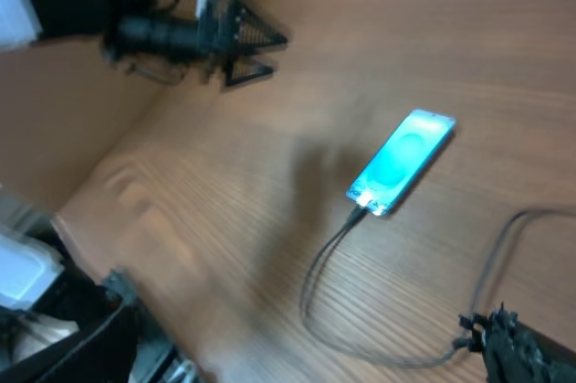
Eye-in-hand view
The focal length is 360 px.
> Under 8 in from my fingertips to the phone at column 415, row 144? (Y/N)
N
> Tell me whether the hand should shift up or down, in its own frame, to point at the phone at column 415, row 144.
down
